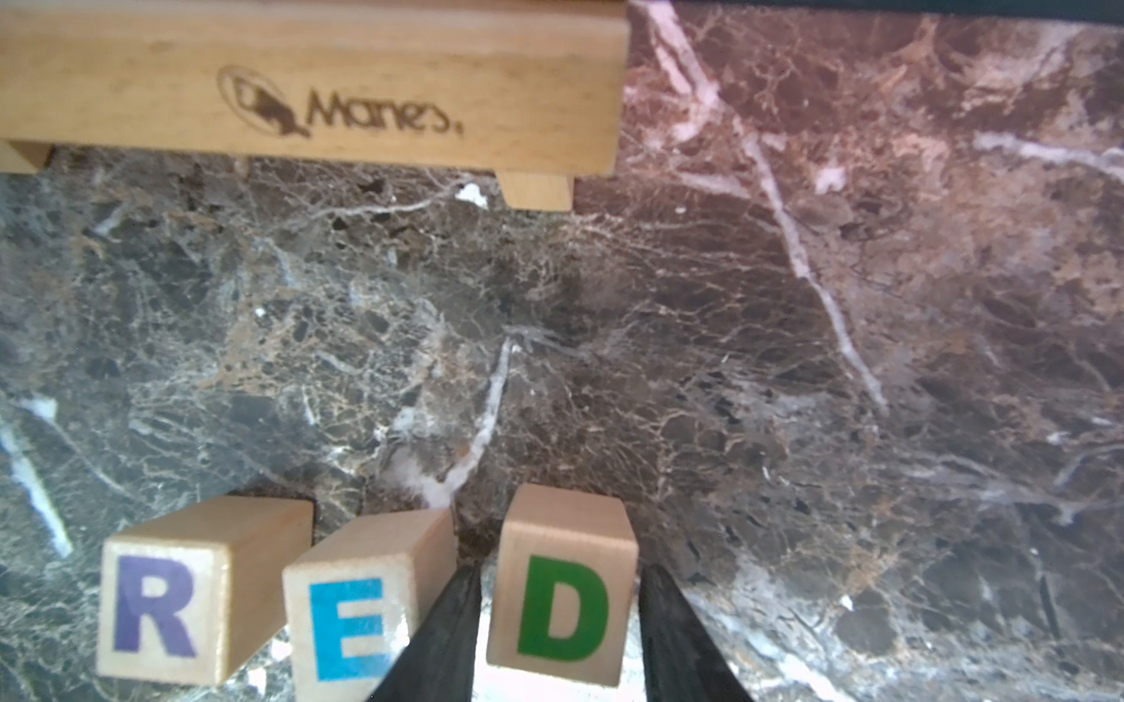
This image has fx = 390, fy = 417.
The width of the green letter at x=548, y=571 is 0.02 m.
